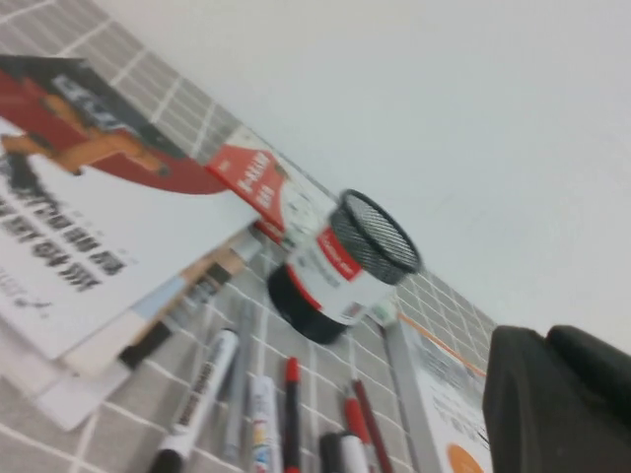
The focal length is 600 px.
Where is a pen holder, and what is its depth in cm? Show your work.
Position in the image: (345, 268)
Edges: (308, 238), (374, 304)
Span in the image = sqrt((374 - 308)^2 + (304 - 238)^2) = 93 px
True span ≈ 7.5 cm
Distance from the camera = focal length * true span / span in the image = 600 * 7.5 / 93 = 48.4 cm
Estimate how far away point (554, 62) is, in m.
0.72
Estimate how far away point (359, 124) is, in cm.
77.4
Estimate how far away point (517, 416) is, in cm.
9.5
